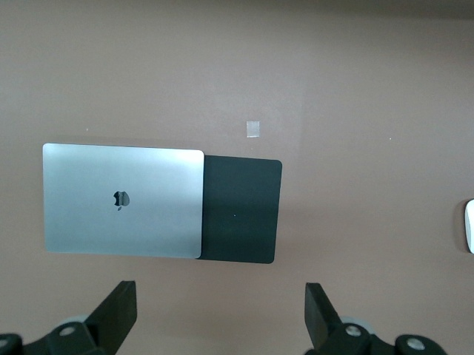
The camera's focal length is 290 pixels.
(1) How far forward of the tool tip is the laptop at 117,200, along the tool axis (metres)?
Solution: 0.376 metres
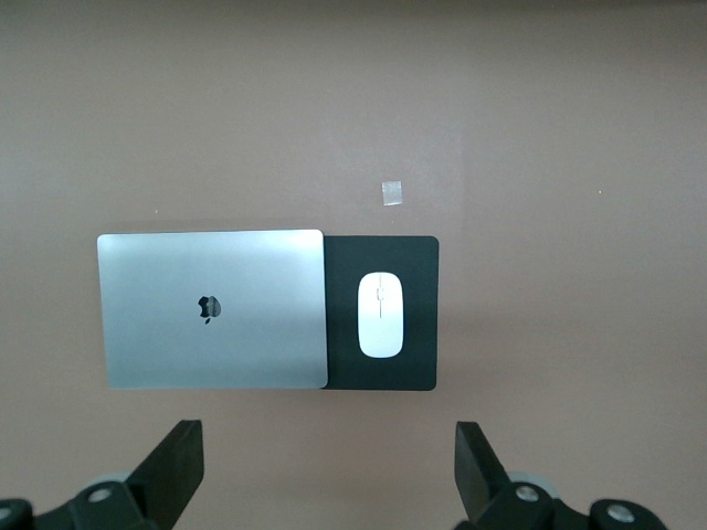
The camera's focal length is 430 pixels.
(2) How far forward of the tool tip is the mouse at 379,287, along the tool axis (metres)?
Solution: 0.400 metres
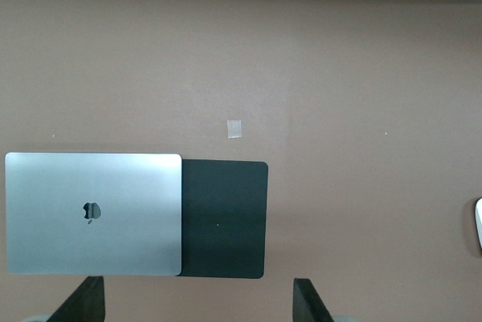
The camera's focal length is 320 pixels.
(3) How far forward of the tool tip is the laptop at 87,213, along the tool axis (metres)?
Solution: 0.378 metres
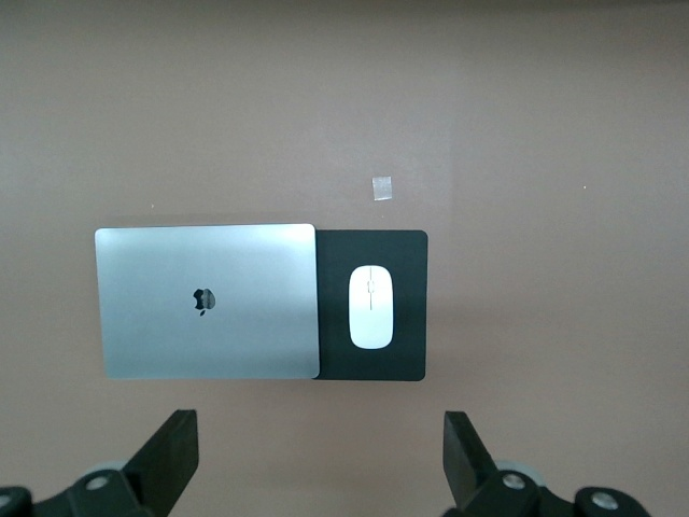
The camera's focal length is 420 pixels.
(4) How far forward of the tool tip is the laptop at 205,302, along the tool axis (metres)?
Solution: 0.397 metres
